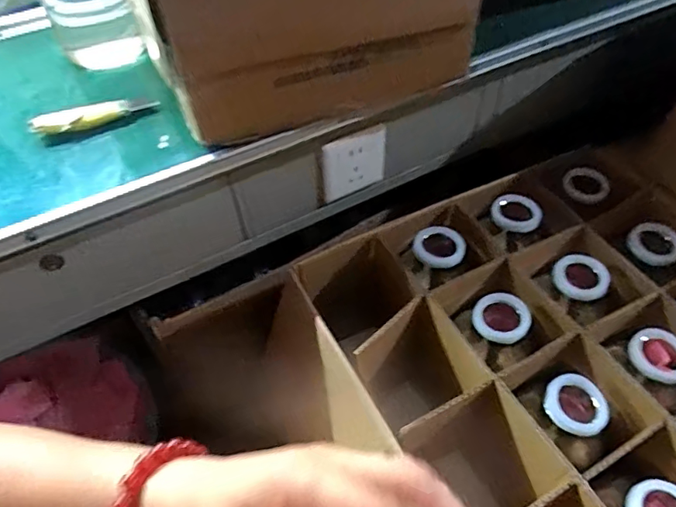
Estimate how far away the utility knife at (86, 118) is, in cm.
49.3
